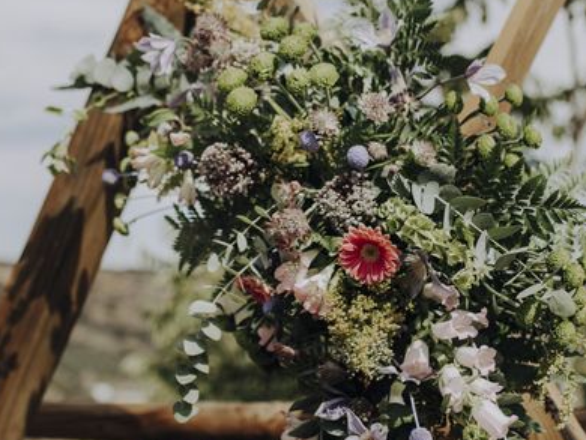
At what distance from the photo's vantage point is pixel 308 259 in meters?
1.33

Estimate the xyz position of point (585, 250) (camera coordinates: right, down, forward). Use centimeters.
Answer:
(35, 4, 131)

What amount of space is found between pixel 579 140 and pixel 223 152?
194cm

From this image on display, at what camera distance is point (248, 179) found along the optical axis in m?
1.41

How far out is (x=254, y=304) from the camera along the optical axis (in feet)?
4.75

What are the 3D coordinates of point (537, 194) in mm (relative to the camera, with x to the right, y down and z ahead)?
(298, -31, 1337)

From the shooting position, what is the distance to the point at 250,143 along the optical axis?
1429mm

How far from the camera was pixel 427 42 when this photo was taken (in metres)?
1.43

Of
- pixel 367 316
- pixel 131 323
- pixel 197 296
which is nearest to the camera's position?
pixel 367 316

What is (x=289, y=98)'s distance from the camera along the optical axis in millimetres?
1412

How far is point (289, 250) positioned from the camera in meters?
1.35

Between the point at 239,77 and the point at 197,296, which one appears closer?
the point at 239,77

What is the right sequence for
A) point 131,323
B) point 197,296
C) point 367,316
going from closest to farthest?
point 367,316, point 197,296, point 131,323

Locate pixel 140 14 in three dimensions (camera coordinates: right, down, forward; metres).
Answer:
(-0.26, -0.35, 1.86)

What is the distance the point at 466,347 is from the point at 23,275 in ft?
3.17

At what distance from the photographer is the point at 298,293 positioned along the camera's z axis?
1313mm

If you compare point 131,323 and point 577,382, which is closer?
point 577,382

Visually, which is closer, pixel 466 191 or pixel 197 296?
pixel 466 191

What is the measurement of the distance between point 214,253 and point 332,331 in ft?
0.74

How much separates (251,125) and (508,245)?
36 cm

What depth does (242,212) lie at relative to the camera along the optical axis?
148 centimetres

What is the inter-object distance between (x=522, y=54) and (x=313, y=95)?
0.35 meters

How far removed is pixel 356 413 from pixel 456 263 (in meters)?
0.22
